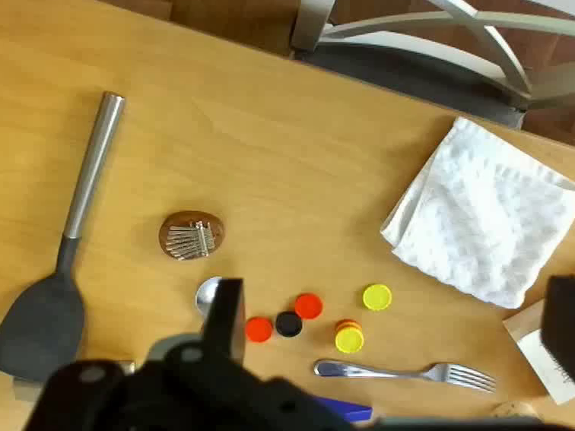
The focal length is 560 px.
So how far away from us is the fork at (437, 372) in this picture?
a: 364 mm b: 2091 mm c: 652 mm d: 1167 mm

c

Tell me the distance from the camera to the white towel at (487, 213).
a: 927 mm b: 562 mm

b

From the camera, how far is the spot at pixel (335, 88)?
a: 258 mm b: 555 mm c: 2564 mm d: 1193 mm

b

